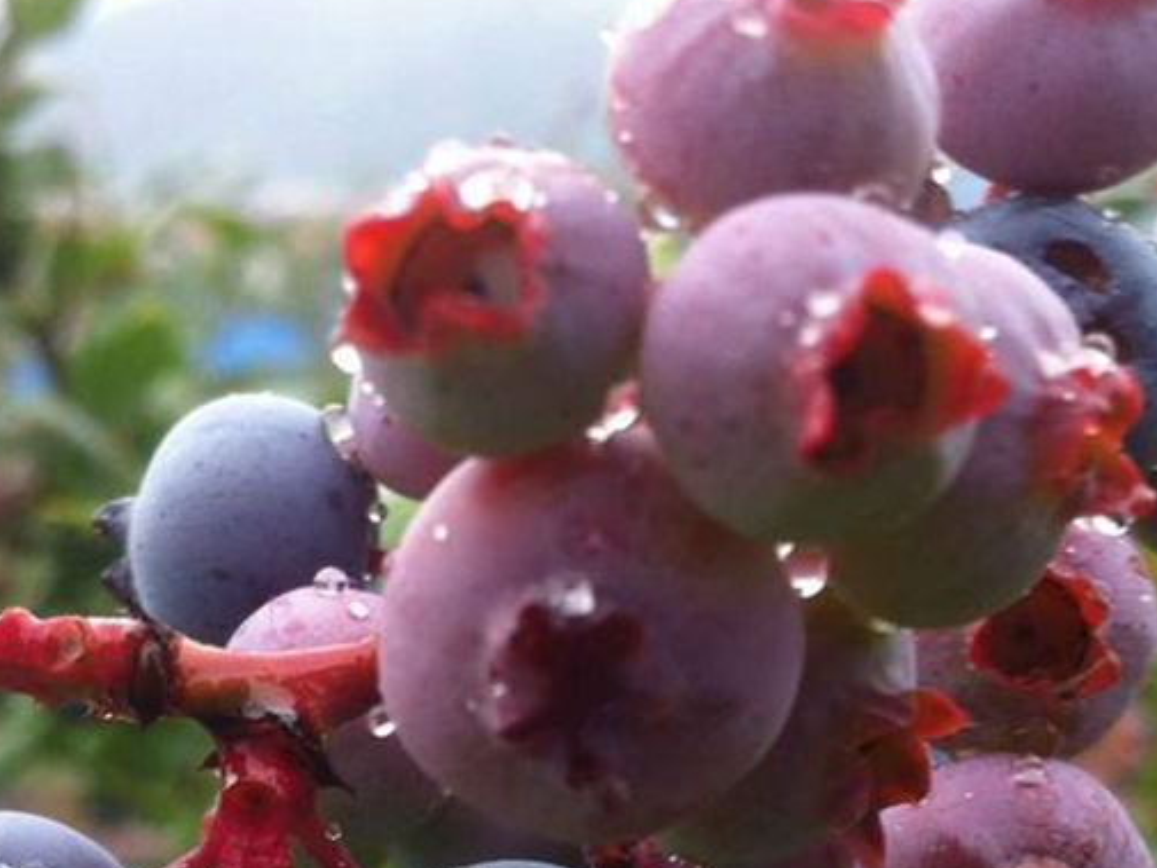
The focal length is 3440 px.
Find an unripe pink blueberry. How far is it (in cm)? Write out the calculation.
Location: (583, 642)
Opposite edges: (390, 578), (784, 706)
Span in pixels = √((784 - 390)² + (706 - 578)²) = 414 px
Real span ≈ 1.4 cm
Depth = focal length × real span / span in pixels = 3440 × 1.4 / 414 = 11.6 cm
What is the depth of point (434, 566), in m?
0.12
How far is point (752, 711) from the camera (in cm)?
11.9
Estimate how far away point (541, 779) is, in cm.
12.0
